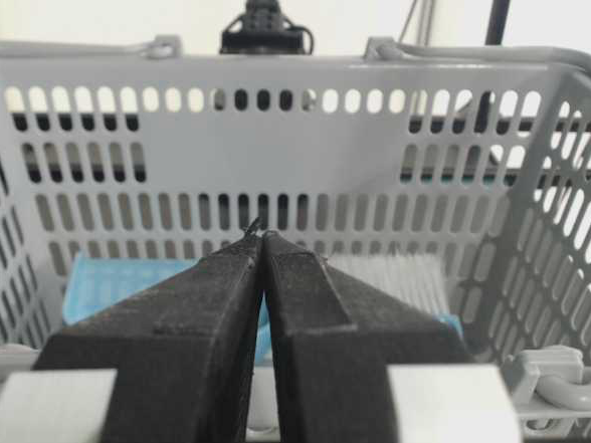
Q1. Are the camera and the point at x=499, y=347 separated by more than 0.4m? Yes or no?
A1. Yes.

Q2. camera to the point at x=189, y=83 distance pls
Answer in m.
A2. 0.411m.

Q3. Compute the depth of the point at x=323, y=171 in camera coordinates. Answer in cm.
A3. 46.9cm.

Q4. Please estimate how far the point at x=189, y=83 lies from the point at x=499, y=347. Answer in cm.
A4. 32.9cm.

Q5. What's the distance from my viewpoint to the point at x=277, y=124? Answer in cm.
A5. 44.1cm.

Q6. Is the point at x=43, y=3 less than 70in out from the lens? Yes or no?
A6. Yes.

